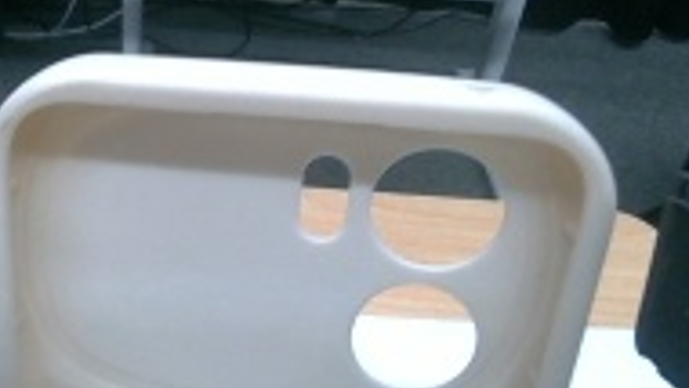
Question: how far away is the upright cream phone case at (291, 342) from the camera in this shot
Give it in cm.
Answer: 11.9

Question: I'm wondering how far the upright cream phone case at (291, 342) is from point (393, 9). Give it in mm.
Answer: 2053

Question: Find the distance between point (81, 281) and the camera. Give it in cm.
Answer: 11.0

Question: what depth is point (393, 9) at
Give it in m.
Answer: 2.105

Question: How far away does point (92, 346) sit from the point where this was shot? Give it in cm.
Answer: 11.5

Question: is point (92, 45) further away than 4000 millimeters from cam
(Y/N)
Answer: N.

